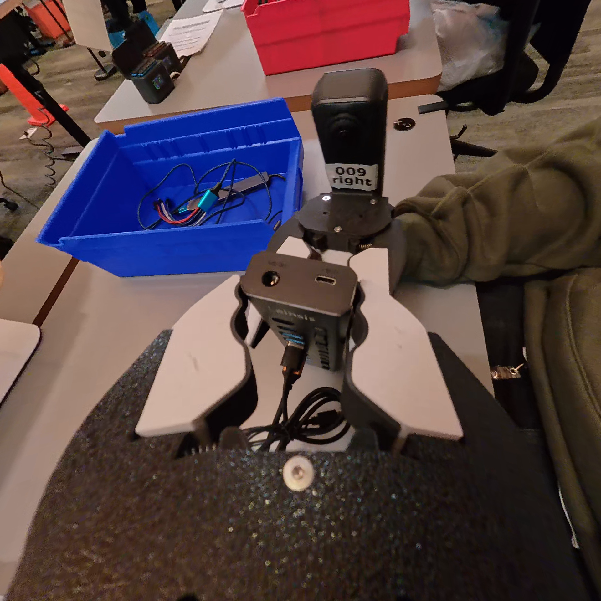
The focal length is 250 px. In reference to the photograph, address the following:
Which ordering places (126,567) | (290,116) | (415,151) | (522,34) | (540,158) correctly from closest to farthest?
(126,567), (540,158), (290,116), (415,151), (522,34)

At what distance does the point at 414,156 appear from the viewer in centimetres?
38.1

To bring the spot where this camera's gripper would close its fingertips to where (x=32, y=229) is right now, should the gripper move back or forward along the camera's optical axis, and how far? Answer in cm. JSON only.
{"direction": "forward", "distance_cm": 33.7}

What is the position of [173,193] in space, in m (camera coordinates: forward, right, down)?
(0.442, -0.222, -0.188)

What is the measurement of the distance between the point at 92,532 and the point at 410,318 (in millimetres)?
99

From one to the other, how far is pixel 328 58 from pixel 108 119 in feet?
1.677

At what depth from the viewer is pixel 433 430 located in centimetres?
6.0

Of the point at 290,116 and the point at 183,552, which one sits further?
the point at 290,116

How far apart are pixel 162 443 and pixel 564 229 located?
34.6 centimetres

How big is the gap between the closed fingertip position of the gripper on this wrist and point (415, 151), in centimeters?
36.9

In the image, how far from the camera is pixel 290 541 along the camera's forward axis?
41 mm

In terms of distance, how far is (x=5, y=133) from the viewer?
248.0cm

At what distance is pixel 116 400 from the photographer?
66mm

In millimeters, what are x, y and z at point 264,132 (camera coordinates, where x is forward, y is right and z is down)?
(363, -51, -241)

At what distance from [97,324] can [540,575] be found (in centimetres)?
45.0

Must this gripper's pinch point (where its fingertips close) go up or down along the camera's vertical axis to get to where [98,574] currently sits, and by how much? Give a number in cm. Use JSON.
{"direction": "down", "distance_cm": 5.1}

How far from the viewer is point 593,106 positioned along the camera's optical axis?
1280 millimetres

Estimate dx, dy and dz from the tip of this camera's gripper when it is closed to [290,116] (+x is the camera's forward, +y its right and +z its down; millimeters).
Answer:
(205, -13, -243)

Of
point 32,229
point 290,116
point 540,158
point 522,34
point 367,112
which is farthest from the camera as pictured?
point 522,34

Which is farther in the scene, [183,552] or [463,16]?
[463,16]

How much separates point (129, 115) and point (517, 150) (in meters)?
0.741

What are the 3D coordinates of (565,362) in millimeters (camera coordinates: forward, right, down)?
(207, 218, 51)

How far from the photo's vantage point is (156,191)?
0.449 meters

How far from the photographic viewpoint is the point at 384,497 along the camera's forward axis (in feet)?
0.150

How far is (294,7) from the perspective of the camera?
1.418 ft

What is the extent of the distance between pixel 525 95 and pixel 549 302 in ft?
3.126

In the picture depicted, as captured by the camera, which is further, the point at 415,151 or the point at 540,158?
the point at 415,151
